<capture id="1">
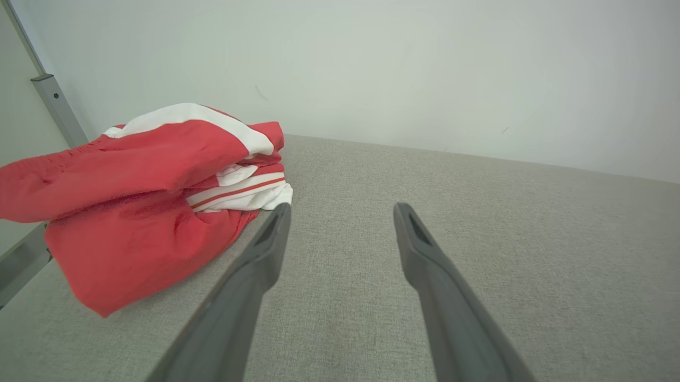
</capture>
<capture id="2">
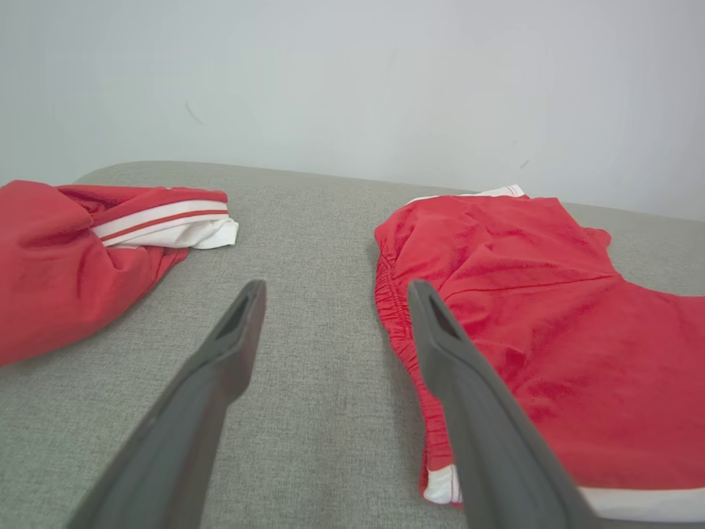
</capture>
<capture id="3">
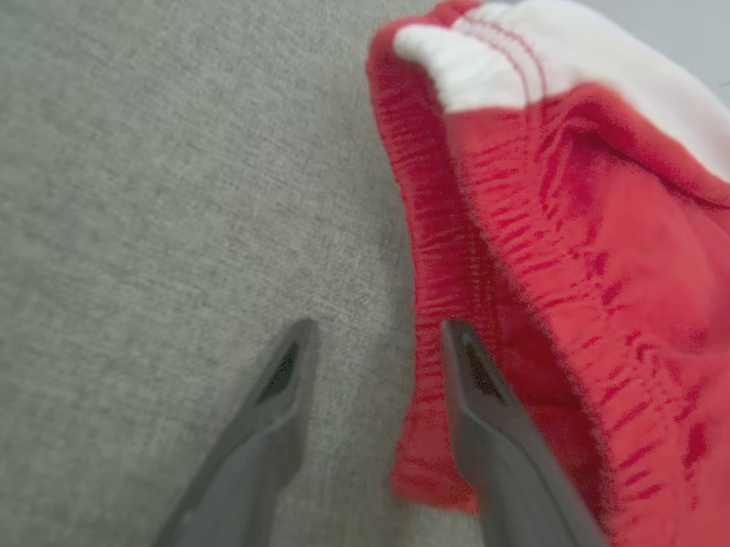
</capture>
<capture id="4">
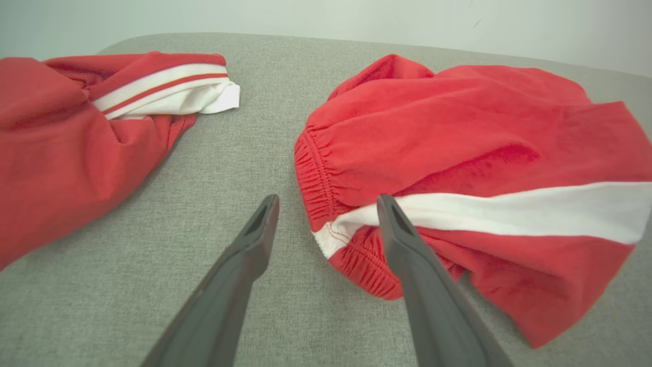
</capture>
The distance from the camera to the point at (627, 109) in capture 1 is 20.4 inches.
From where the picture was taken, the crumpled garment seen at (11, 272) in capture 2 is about 6.5 inches away.
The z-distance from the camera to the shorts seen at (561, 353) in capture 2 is 9.4 inches.
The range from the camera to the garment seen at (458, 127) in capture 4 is 5.4 inches.
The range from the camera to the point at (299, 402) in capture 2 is 7.8 inches.
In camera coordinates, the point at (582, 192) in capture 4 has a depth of 4.6 inches.
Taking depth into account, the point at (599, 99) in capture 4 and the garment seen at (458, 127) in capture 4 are 12.4 inches apart.
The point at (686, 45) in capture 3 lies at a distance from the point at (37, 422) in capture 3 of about 19.8 inches.
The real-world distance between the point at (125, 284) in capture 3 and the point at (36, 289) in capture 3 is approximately 0.5 inches.
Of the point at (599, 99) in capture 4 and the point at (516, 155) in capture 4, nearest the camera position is the point at (516, 155) in capture 4.
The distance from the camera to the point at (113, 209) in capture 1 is 7.0 inches.
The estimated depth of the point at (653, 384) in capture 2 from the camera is 9.4 inches.
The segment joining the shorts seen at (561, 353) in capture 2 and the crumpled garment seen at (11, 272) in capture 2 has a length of 12.5 inches.
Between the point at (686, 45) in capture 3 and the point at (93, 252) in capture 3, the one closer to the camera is the point at (93, 252) in capture 3.
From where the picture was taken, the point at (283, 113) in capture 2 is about 21.8 inches away.
